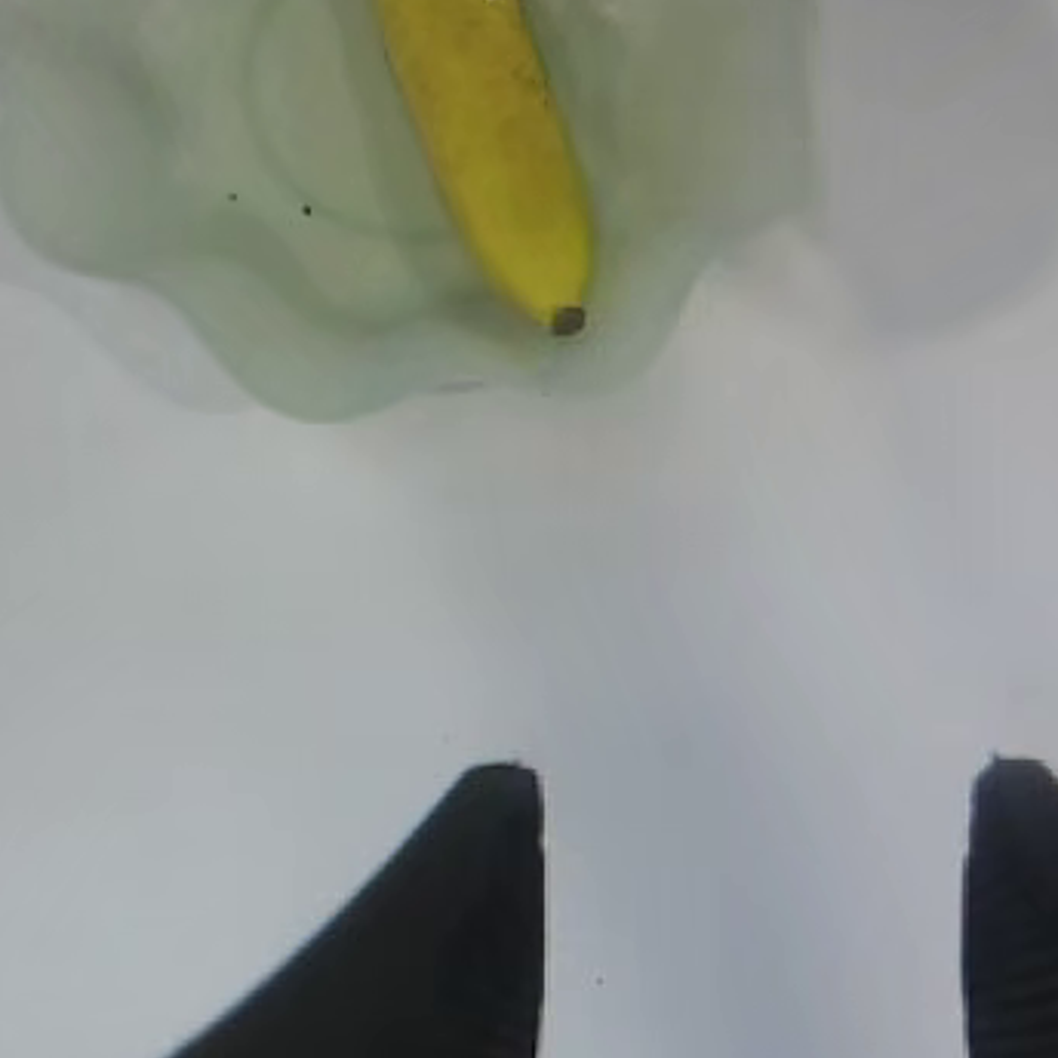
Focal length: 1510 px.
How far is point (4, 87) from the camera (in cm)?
35.8
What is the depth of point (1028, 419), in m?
0.451
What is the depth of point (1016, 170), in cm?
46.7
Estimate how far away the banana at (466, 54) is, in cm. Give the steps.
Actual size ~ 3.7 cm
Opposite edges: (398, 77), (530, 33)
Apparent size = sqrt((530 - 398)**2 + (77 - 33)**2) = 139 px
Depth = focal length * actual size / apparent size = 1510 * 3.7 / 139 = 40.2 cm
